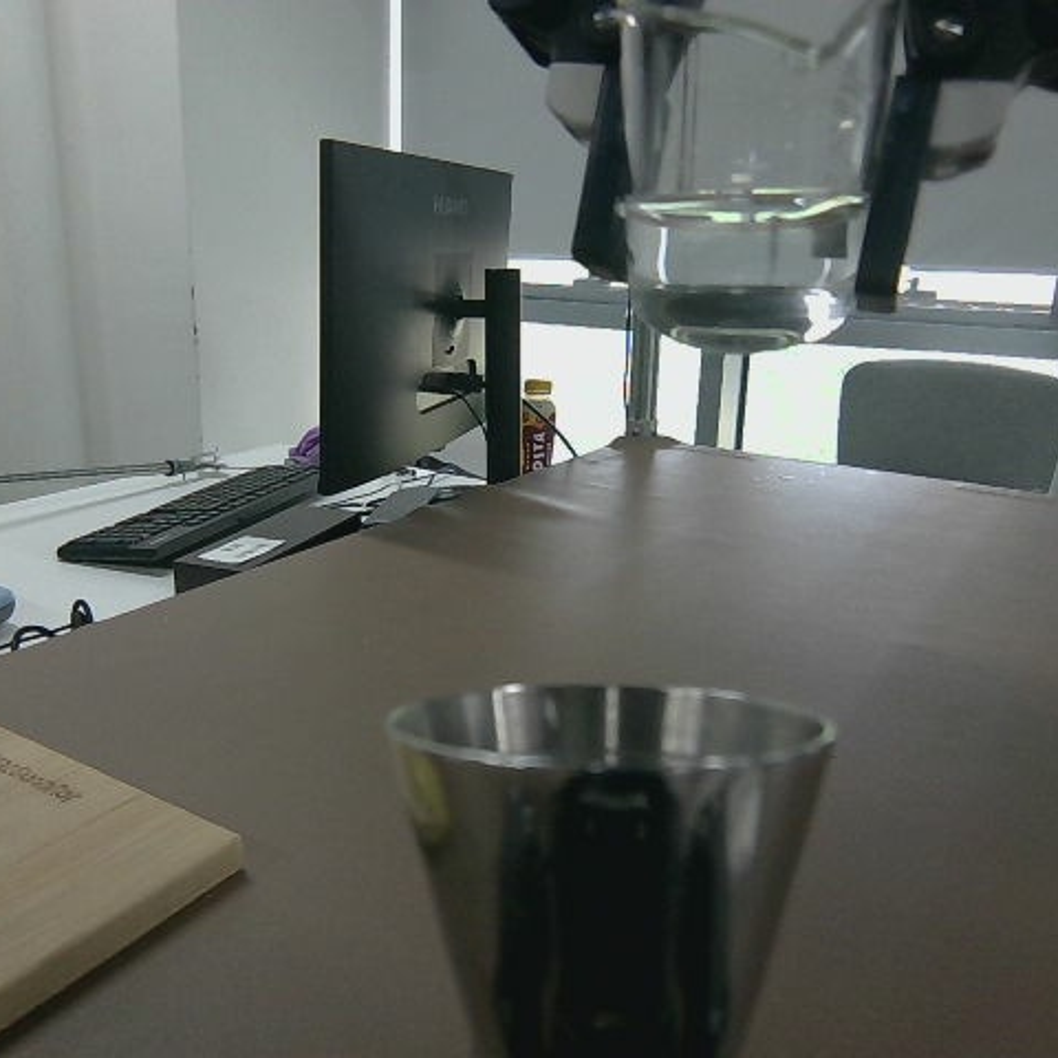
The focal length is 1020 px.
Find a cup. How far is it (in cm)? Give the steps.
Pixel: (754, 98)
Endpoints: (631, 176), (869, 176)
Size in the image = 869 - 631 = 238 px
Real size ≈ 3.9 cm
Depth = focal length · real size / size in the image = 1020 · 3.9 / 238 = 16.7 cm
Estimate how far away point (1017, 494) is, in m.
1.153
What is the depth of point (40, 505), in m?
1.396
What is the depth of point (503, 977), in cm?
13.3
